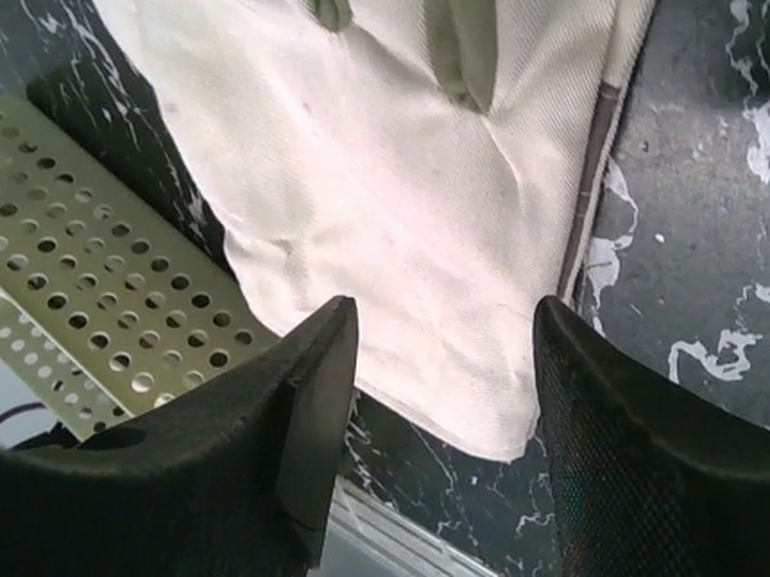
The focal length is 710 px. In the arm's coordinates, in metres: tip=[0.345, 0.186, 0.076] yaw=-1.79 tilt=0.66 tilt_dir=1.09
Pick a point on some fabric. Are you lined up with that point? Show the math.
Fabric: at (342, 172)
Going straight down, the gripper lands at: (550, 208)
Gap right in the picture: about -0.067 m
Gap up in the picture: about -0.016 m, after correcting for the viewing angle (in raw pixels, the point is above the landing spot)
Picture right, in the arm's axes = (cos(yaw), sin(yaw)) = (cos(-1.79), sin(-1.79)) = (-0.217, -0.976)
Picture up, in the arm's axes = (-sin(yaw), cos(yaw)) = (0.976, -0.217)
Move = gap right * picture right + gap up * picture up = -0.067 * (-0.217, -0.976) + (-0.016) * (0.976, -0.217) = (-0.001, 0.069) m
Target = tip + move = (0.345, 0.186) + (-0.001, 0.069) = (0.344, 0.255) m
Length of the move = sqrt((-0.001)^2 + 0.069^2) = 0.069 m
Lined up (within 0.02 m)? 0.069 >= 0.02, so no
